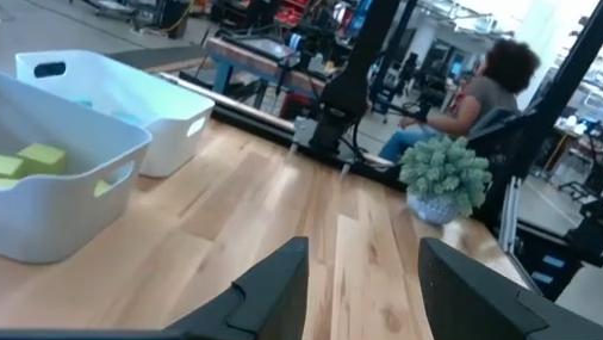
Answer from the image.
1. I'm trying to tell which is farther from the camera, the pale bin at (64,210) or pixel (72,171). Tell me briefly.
Pixel (72,171) is the farther one.
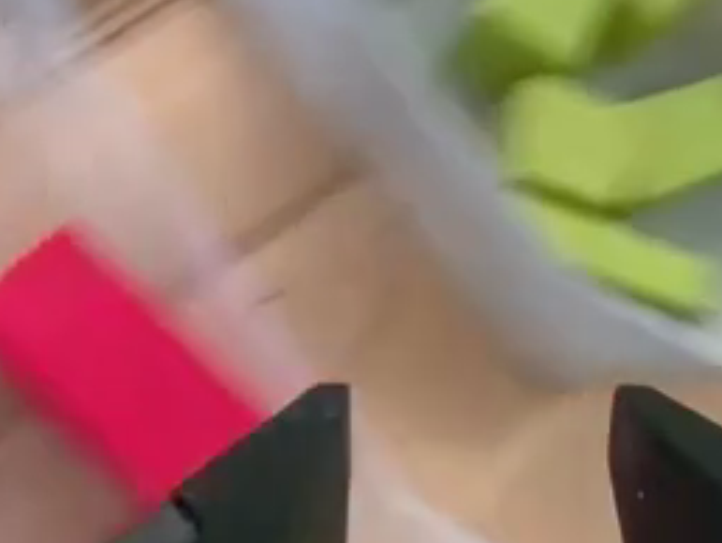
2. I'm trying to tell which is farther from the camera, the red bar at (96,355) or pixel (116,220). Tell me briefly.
Pixel (116,220) is the farther one.
